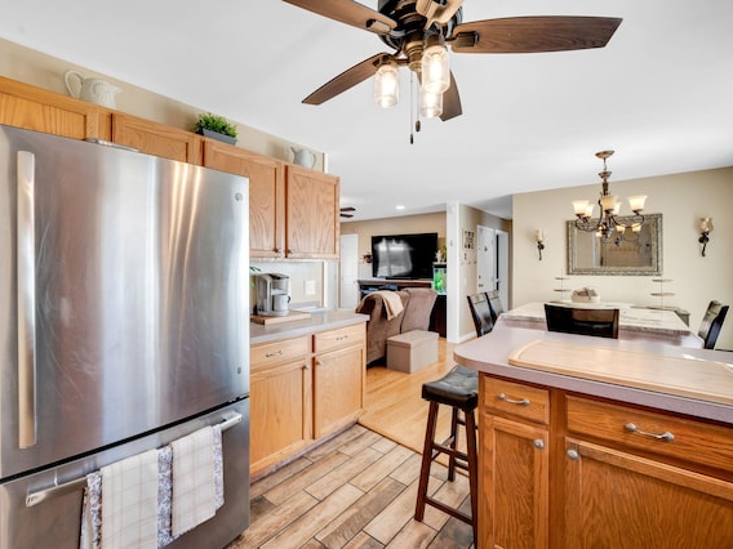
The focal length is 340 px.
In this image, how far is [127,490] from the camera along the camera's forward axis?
118cm

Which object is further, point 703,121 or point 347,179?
point 347,179

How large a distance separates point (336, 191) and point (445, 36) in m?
1.83

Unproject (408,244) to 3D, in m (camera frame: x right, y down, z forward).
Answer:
(0.91, -0.65, 7.15)

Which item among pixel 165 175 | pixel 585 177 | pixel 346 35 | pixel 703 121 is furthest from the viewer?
pixel 585 177

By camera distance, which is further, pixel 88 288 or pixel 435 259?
pixel 435 259

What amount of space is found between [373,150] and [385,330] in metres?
2.11

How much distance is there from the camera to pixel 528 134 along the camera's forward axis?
109 inches

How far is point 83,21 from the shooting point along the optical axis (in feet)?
5.08

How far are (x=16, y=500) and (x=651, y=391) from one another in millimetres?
1918

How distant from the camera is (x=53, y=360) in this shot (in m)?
1.07

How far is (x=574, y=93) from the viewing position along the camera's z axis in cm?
212

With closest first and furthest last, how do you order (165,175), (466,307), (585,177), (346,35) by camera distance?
(165,175)
(346,35)
(585,177)
(466,307)

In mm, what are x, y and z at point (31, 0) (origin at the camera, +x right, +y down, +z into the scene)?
(-1388, -1139, 1429)

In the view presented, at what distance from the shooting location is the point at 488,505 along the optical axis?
131 cm

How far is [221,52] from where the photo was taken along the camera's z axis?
5.76 ft

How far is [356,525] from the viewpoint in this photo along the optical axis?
1670mm

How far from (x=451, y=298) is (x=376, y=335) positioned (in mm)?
2120

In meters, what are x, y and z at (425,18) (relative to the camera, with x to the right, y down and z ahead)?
(0.19, -0.82, 1.07)

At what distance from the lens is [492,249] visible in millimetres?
6837

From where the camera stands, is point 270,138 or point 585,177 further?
point 585,177

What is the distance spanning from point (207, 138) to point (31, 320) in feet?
4.77

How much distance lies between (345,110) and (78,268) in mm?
1880
